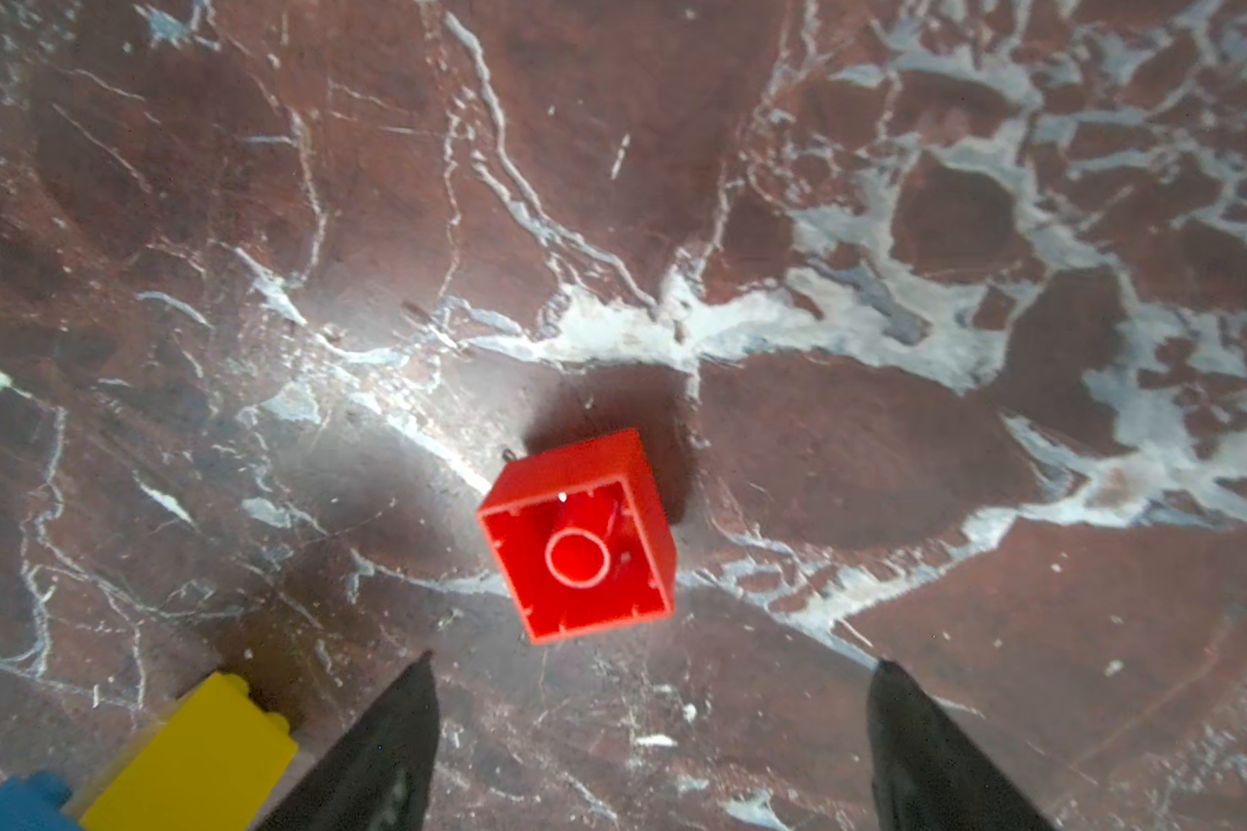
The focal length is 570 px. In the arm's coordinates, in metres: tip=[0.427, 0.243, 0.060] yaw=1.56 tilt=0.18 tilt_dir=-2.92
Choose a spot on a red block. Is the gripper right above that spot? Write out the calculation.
Red block: pixel (574, 524)
Where the gripper would land: (658, 597)
Error right in the picture: about -0.017 m
Error up in the picture: about 0.015 m
Picture right, in the arm's axes = (cos(yaw), sin(yaw)) = (cos(1.56), sin(1.56)) = (0.011, 1.000)
Picture up, in the arm's axes = (-sin(yaw), cos(yaw)) = (-1.000, 0.011)
Move = error right * picture right + error up * picture up = -0.017 * (0.011, 1.000) + 0.015 * (-1.000, 0.011) = (-0.015, -0.017) m
Goal = tip + move = (0.427, 0.243) + (-0.015, -0.017) = (0.412, 0.226) m
Distance to move = sqrt((-0.015)^2 + (-0.017)^2) = 0.023 m
Lined up (within 0.02 m)? 0.023 >= 0.02, so no
